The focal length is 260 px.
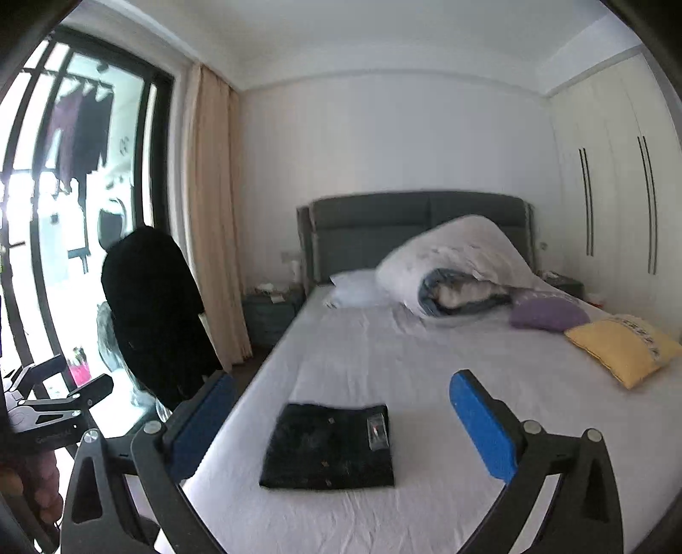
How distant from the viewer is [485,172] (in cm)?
196.1

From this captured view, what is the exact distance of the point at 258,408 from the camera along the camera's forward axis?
66.4 cm

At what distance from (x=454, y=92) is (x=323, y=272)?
7.239 ft

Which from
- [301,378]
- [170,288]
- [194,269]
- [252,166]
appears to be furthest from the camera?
[252,166]

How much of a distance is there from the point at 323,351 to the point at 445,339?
0.506 m

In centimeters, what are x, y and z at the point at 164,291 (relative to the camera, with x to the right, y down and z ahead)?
(-88.9, -0.7, 106.0)

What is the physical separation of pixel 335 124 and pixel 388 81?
728mm

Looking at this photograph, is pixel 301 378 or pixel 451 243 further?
pixel 451 243

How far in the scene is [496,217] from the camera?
196.0 cm

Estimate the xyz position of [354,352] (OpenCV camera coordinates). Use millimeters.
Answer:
(38, 229, 985)

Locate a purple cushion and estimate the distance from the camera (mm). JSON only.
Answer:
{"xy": [547, 313], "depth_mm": 933}

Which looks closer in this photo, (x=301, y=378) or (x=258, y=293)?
(x=301, y=378)

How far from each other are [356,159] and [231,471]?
2.343 meters

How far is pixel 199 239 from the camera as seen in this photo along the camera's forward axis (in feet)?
5.310

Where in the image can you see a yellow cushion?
(622, 347)

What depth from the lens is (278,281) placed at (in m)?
2.423

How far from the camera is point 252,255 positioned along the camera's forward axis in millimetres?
2385

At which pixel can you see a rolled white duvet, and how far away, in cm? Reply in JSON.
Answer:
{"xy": [452, 264], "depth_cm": 120.0}

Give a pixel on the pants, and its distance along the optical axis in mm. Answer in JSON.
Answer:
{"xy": [330, 447], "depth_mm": 481}

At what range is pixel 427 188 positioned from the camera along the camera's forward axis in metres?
2.102

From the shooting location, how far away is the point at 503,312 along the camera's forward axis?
4.018 feet
